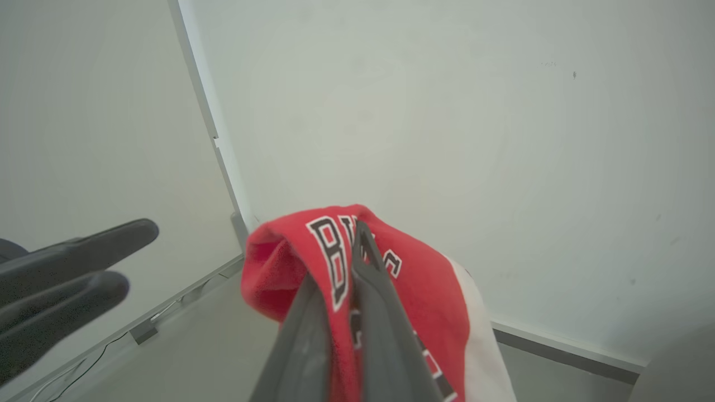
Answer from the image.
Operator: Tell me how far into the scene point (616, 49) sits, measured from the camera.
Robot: 34.9cm or so.
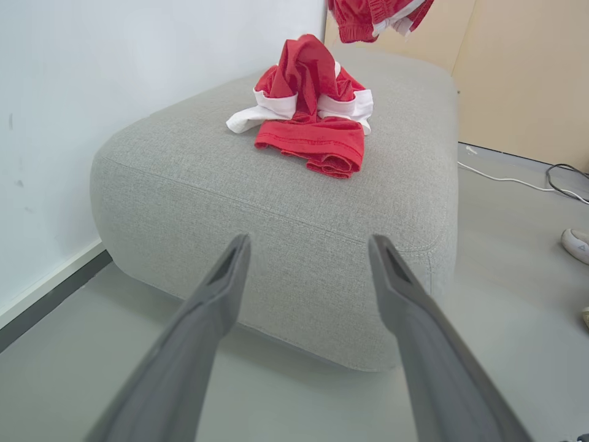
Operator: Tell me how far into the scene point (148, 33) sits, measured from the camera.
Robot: 61.4cm or so.
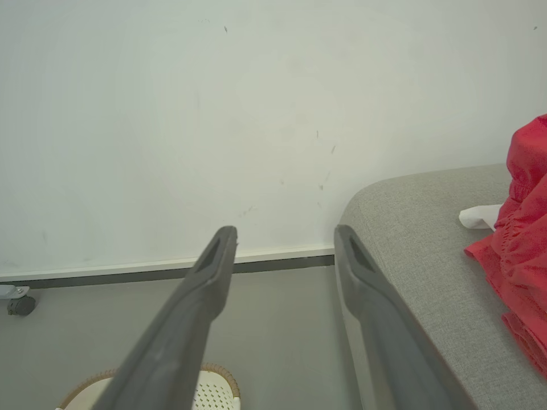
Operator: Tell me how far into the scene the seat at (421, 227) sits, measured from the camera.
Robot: 35.2cm or so.
